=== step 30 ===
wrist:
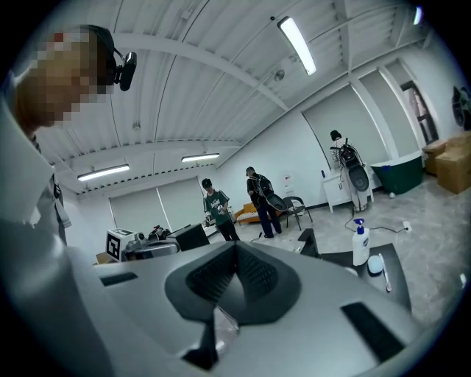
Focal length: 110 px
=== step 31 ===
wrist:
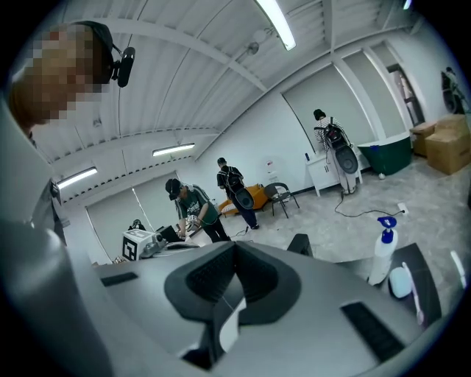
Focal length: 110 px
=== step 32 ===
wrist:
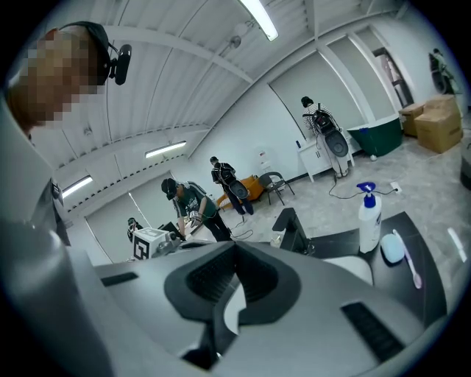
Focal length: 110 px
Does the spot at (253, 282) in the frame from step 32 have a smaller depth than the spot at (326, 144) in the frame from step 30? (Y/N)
Y
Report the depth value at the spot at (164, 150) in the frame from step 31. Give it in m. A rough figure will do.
2.1 meters
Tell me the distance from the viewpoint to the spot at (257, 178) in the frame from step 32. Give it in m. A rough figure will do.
3.2 meters
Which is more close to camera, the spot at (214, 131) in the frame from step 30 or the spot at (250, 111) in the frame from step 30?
the spot at (250, 111) in the frame from step 30
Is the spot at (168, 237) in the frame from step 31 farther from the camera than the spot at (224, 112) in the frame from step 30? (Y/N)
N
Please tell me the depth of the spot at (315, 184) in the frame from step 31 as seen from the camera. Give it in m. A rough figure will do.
1.9 meters
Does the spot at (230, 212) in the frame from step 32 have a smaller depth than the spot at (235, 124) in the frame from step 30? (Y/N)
N
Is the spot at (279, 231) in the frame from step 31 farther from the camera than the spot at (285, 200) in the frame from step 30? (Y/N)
N
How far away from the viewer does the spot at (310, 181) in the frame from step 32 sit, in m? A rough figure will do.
2.1 meters
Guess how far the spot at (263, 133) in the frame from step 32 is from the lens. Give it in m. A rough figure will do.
2.6 meters
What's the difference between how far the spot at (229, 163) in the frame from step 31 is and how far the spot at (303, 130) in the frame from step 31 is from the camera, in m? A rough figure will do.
1.4 meters
